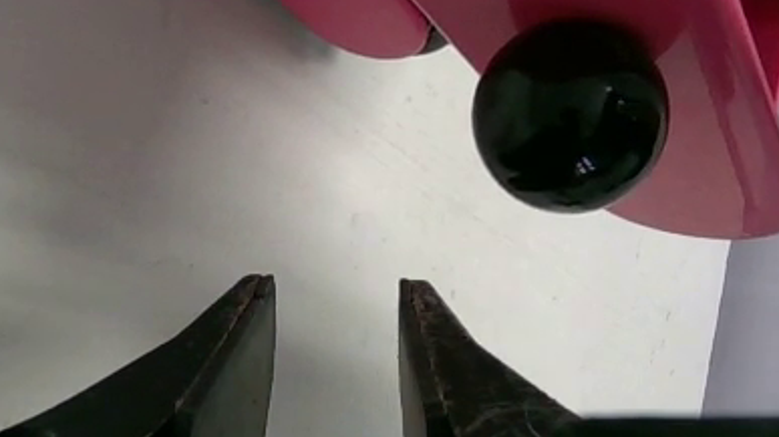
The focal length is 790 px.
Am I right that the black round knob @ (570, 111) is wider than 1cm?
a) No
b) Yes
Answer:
b
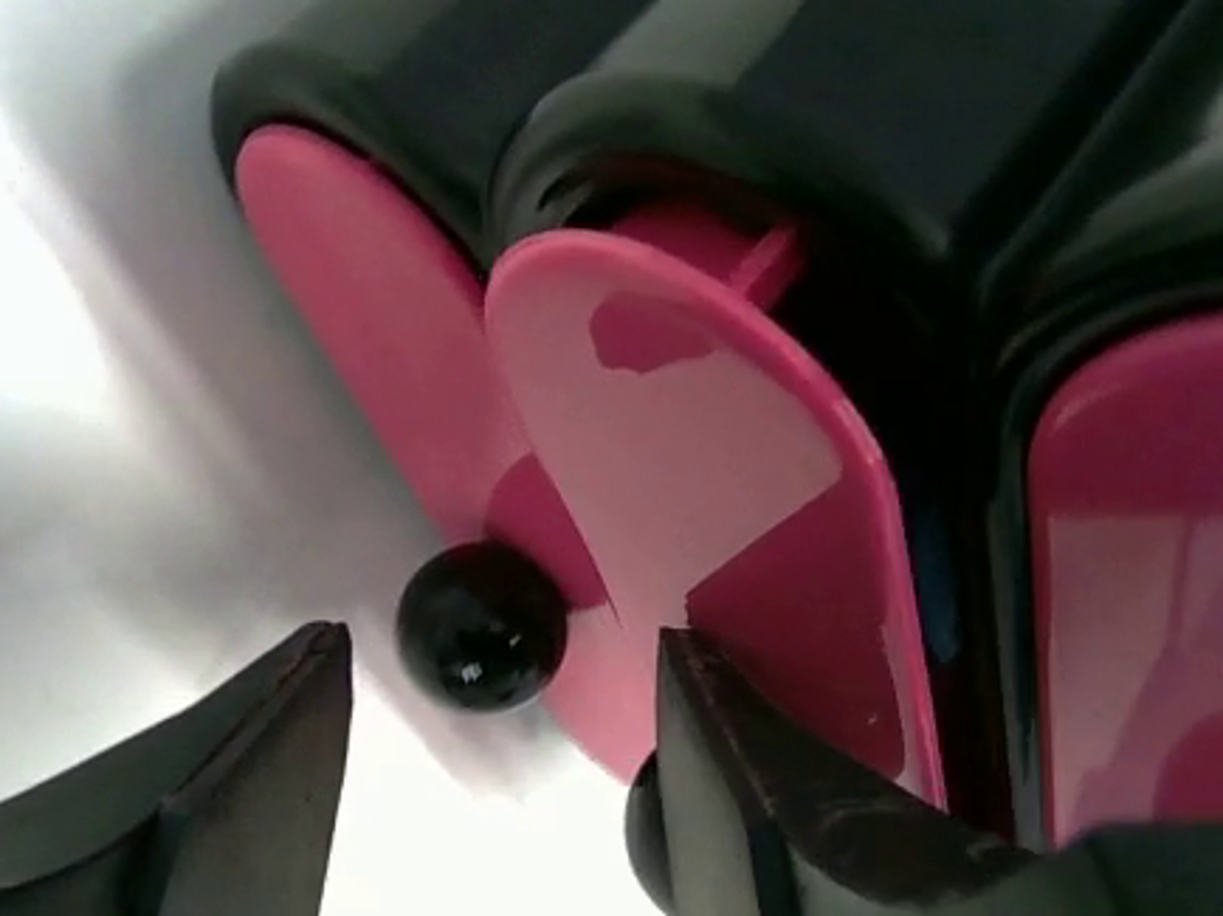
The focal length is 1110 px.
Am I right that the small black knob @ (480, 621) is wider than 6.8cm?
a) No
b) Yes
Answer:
a
